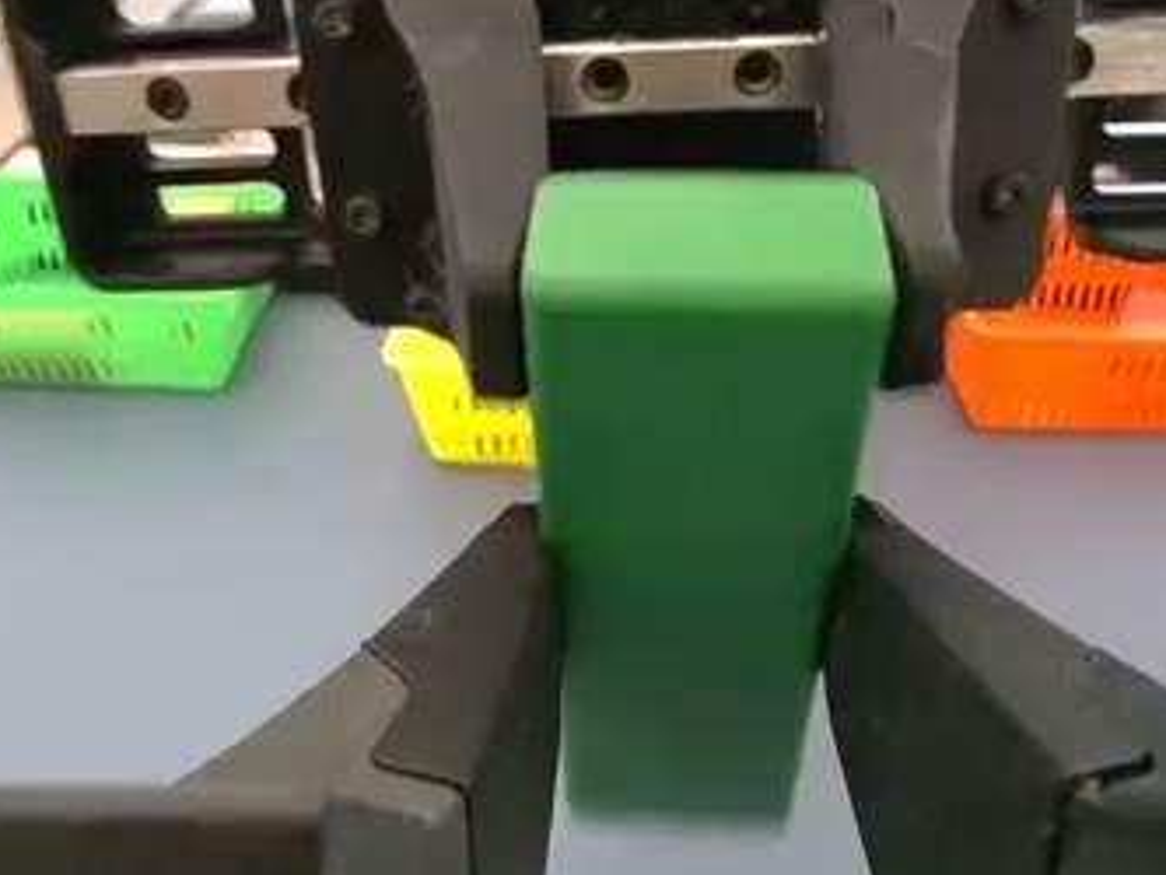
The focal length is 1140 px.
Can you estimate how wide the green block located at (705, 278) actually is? approximately 2.5 cm
